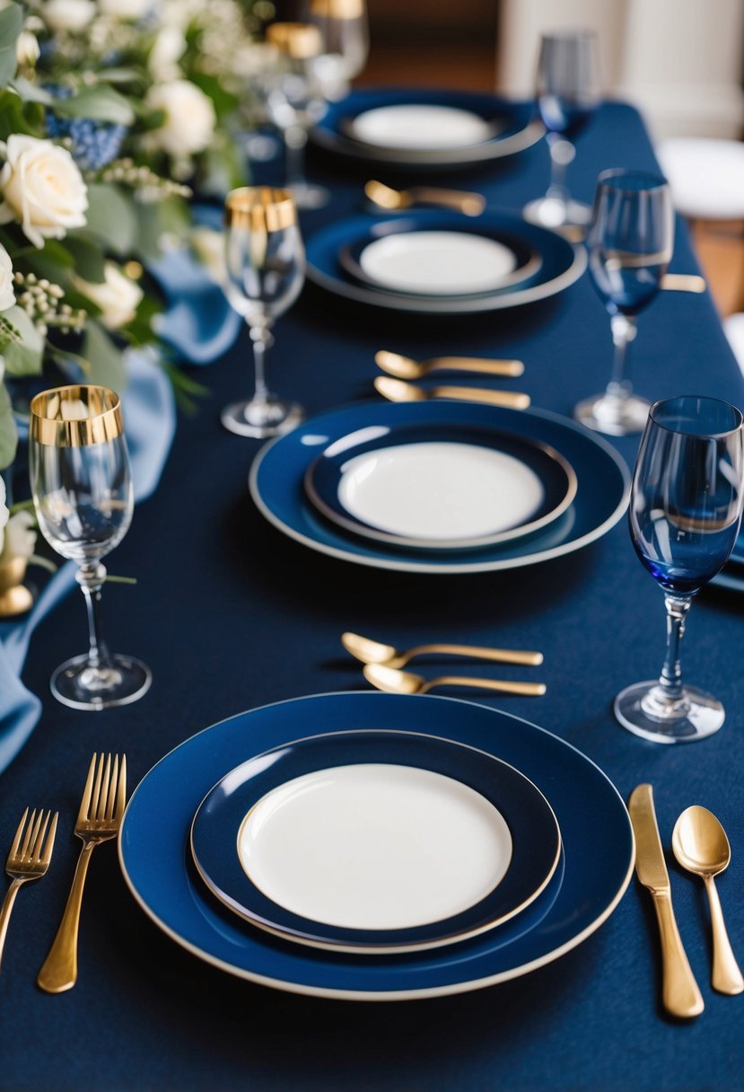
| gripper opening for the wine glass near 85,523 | 56 millimetres |
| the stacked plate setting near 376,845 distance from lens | 1113 millimetres |
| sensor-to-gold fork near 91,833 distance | 1150 millimetres |
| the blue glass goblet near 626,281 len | 209 millimetres |
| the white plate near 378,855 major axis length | 152 millimetres |
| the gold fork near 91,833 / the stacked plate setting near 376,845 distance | 169 millimetres |
